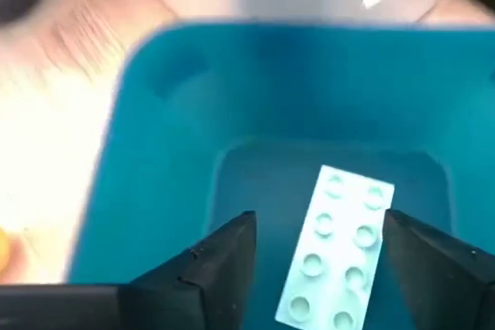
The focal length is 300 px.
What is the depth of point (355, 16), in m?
0.166
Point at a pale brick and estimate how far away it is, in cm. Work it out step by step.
Location: (337, 251)
Edges: (297, 243), (376, 265)
Size in pixels = √((376 - 297)² + (265 - 243)²) = 82 px
True size ≈ 3.1 cm
Distance from the camera = focal length × true size / size in pixels = 300 × 3.1 / 82 = 11.3 cm
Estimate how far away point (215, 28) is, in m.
0.092
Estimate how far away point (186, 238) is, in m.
0.120
